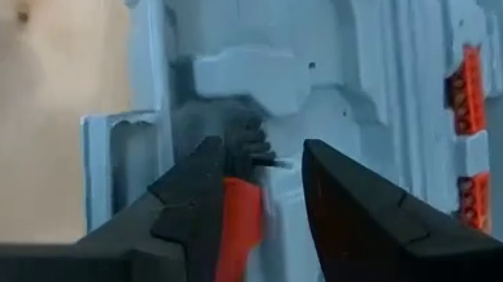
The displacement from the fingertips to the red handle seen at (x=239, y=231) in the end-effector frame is 0.6 cm left, 2.7 cm down and 0.3 cm forward.
